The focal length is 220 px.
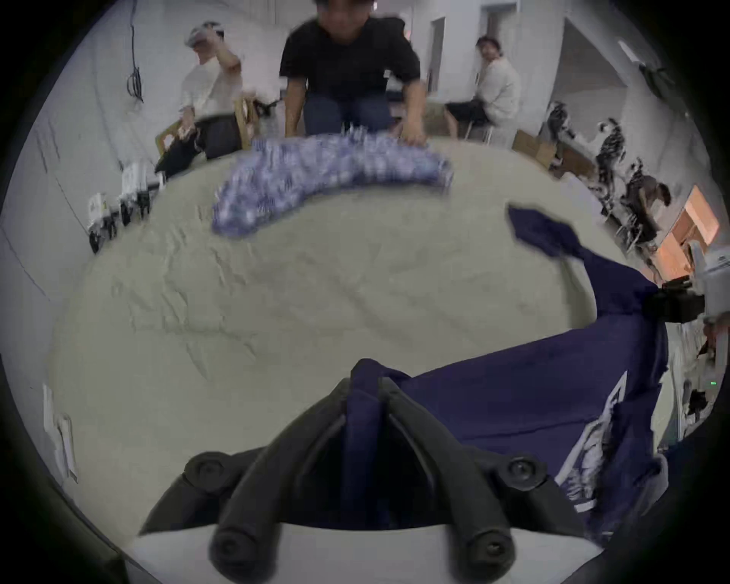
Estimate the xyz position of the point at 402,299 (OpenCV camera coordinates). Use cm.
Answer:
(4.7, 0.9, 26.7)

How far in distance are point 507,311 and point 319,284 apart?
26.0cm

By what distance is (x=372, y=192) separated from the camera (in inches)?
15.84

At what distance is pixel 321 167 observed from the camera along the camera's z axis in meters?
0.40

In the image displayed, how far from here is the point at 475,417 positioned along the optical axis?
0.565ft

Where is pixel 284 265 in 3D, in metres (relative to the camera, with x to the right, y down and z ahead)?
(-0.115, -0.040, 0.295)

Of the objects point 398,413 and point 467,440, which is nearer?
point 398,413

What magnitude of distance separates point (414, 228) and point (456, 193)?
180mm

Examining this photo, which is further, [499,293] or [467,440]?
[499,293]

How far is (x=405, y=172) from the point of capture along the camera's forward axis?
40.0 centimetres

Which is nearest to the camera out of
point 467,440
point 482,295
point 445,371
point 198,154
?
point 467,440

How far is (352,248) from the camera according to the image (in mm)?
314

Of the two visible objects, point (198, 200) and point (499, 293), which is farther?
point (198, 200)

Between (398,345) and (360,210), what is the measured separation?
249 millimetres

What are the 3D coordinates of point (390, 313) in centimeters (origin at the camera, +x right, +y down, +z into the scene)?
(3.1, 2.4, 25.6)

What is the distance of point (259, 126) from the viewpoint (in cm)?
94.1

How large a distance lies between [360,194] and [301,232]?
0.15 metres

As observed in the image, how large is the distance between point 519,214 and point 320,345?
46.7 cm

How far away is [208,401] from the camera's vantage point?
0.616ft

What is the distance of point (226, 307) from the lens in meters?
0.26

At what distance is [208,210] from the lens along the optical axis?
39.1 cm

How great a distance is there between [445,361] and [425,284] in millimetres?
105

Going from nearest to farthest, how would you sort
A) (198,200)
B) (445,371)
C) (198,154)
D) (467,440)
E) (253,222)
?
(467,440)
(445,371)
(253,222)
(198,200)
(198,154)
